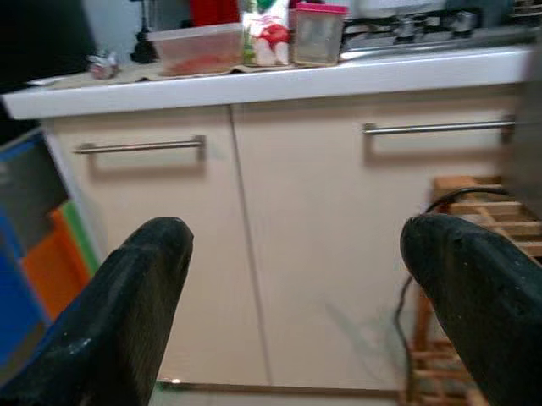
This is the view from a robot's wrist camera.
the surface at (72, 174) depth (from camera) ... 0.559 m
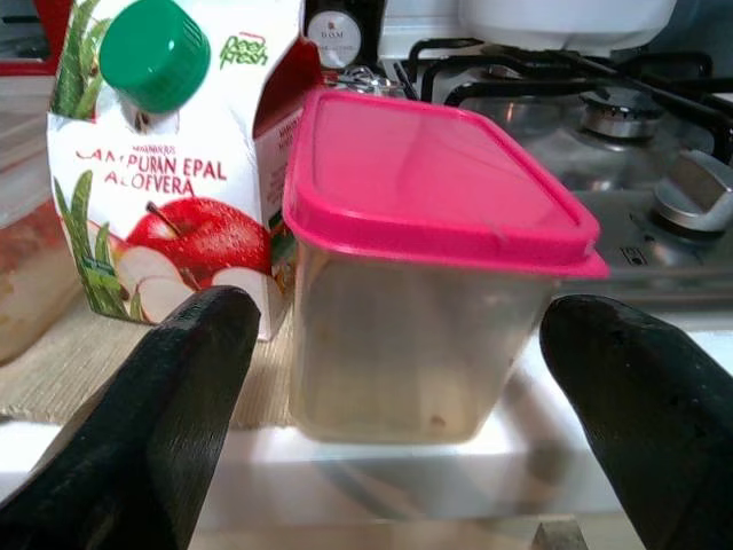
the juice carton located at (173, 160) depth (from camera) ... 0.130 m
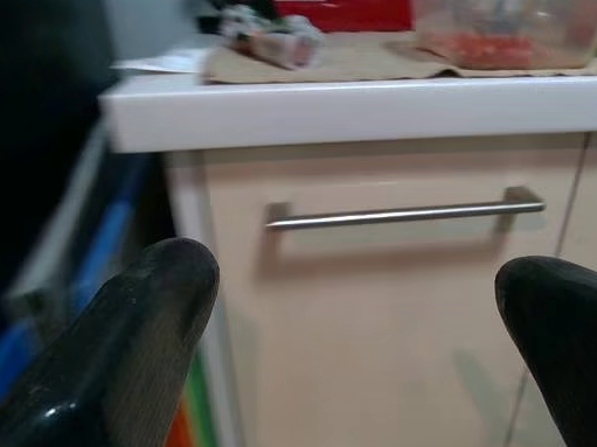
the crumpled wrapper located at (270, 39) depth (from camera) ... 0.368 m
